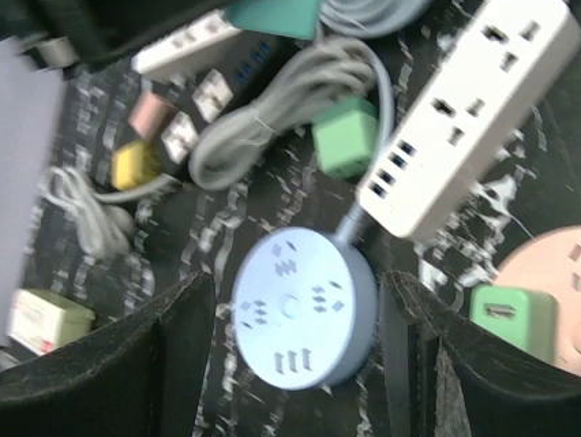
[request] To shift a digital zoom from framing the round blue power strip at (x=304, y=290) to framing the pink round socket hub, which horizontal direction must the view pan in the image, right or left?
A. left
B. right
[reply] B
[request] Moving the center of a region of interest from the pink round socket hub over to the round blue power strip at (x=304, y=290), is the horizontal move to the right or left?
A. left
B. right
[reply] A
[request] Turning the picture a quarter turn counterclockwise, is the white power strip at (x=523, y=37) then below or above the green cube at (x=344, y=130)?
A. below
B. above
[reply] B
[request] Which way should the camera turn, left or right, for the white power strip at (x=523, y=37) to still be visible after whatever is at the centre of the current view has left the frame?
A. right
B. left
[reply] A
